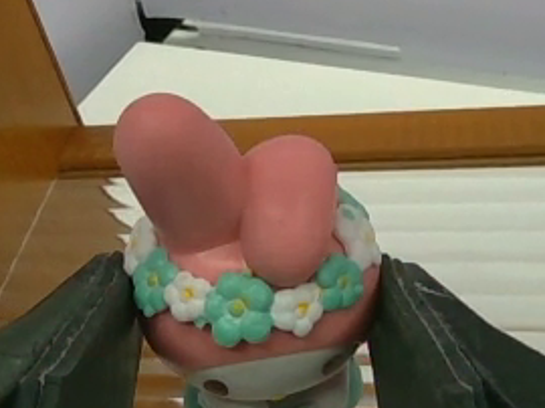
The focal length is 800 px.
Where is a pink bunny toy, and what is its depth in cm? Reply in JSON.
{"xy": [251, 259], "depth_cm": 11.9}
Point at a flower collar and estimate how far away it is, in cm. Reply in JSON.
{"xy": [237, 308], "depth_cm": 11.8}
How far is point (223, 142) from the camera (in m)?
0.117
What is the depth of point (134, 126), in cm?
11.2
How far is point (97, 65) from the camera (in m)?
0.608
